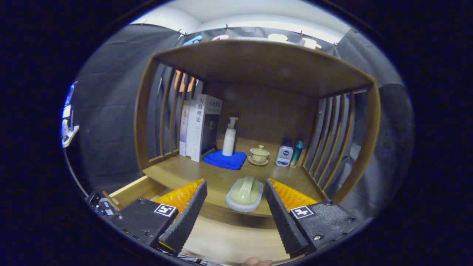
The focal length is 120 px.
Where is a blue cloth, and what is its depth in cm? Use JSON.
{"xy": [232, 162], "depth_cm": 41.3}
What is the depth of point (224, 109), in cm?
52.5
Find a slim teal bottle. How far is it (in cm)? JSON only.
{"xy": [299, 144], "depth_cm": 45.5}
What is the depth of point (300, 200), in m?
0.084
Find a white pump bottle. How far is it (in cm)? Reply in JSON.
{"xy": [230, 133], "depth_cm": 49.4}
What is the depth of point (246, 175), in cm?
37.2
